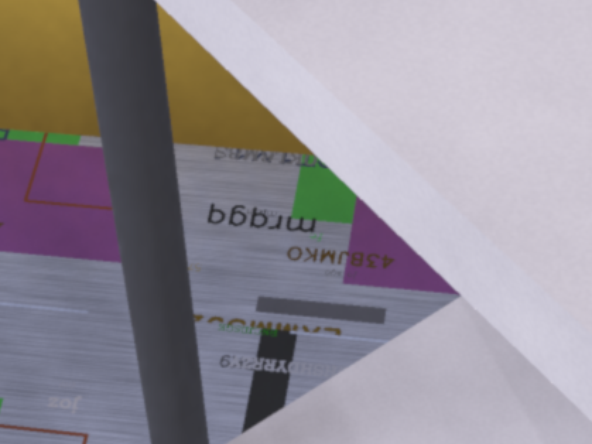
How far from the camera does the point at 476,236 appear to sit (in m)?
0.241

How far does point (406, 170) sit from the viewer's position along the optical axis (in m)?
0.248

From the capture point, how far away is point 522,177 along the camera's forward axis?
0.803 feet

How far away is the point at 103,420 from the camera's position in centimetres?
66.4

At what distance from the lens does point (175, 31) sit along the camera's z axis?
95.0cm
